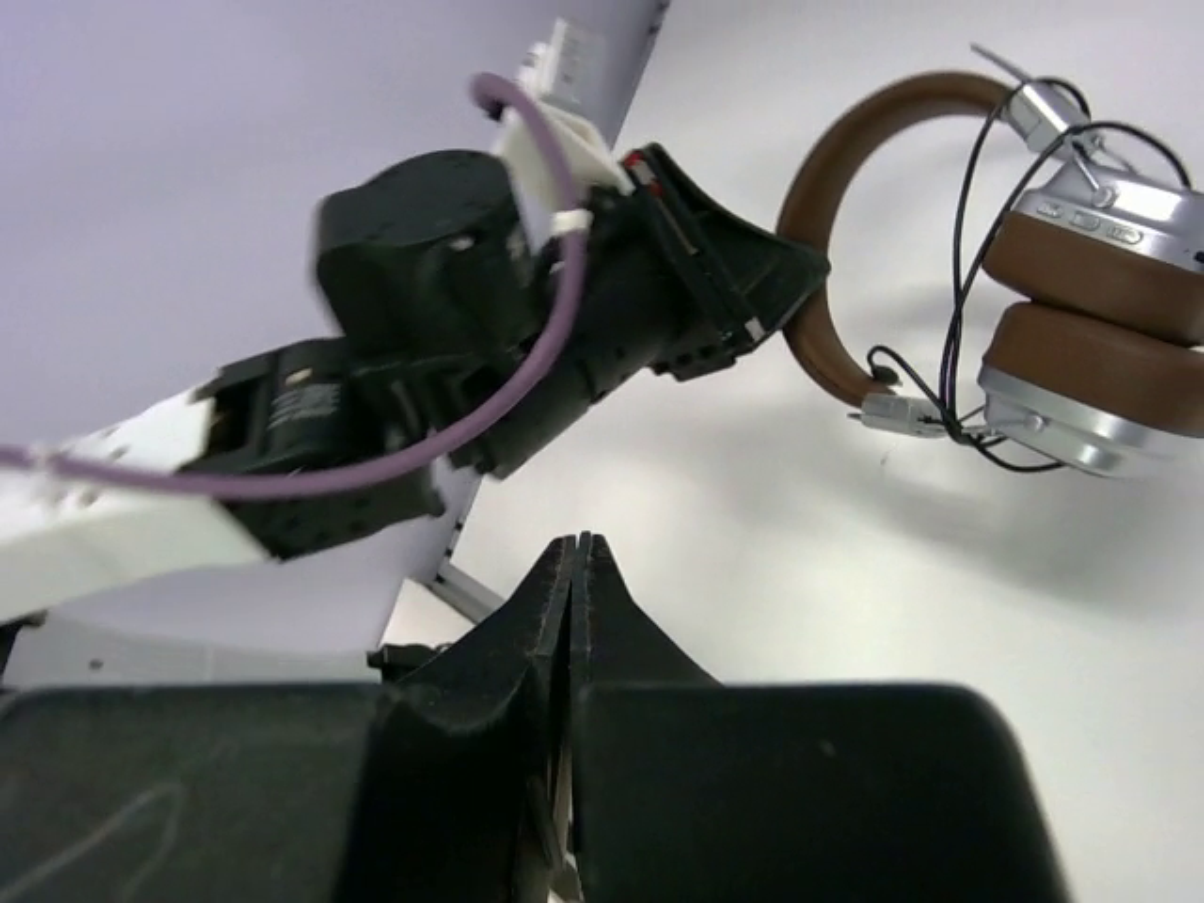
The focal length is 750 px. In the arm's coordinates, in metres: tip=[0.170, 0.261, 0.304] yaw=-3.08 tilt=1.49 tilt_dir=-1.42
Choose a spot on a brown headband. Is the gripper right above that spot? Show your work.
Brown headband: pixel (934, 95)
Going straight down, the gripper lands at: (1088, 746)
Error right in the image ≈ 0.069 m (measured in the arm's xy plane; from this camera angle, the point appears left of the landing spot)
Error up in the image ≈ 0.224 m
Image right, in the arm's axes = (cos(yaw), sin(yaw)) = (cos(-3.08), sin(-3.08)) = (-0.998, -0.062)
Image up, in the arm's axes = (-sin(yaw), cos(yaw)) = (0.062, -0.998)
Move = error right × image right + error up × image up = 0.069 × (-0.998, -0.062) + 0.224 × (0.062, -0.998) = (-0.055, -0.228) m
New position = tip + move = (0.170, 0.261) + (-0.055, -0.228) = (0.115, 0.033) m
Distance to move = √((-0.055)² + (-0.228)²) = 0.235 m
Lined up (within 0.02 m)? 0.235 ≥ 0.02, so no
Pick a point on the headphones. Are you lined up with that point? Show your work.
Headphones: pixel (1093, 371)
Going straight down, the gripper lands at: (1088, 746)
Error right in the image ≈ 0.076 m
Error up in the image ≈ 0.080 m
Image right, in the arm's axes = (cos(yaw), sin(yaw)) = (cos(-3.08), sin(-3.08)) = (-0.998, -0.062)
Image up, in the arm's axes = (-sin(yaw), cos(yaw)) = (0.062, -0.998)
Move = error right × image right + error up × image up = 0.076 × (-0.998, -0.062) + 0.080 × (0.062, -0.998) = (-0.071, -0.085) m
New position = tip + move = (0.170, 0.261) + (-0.071, -0.085) = (0.099, 0.176) m
Distance to move = √((-0.071)² + (-0.085)²) = 0.111 m
Lined up (within 0.02 m)? 0.111 ≥ 0.02, so no
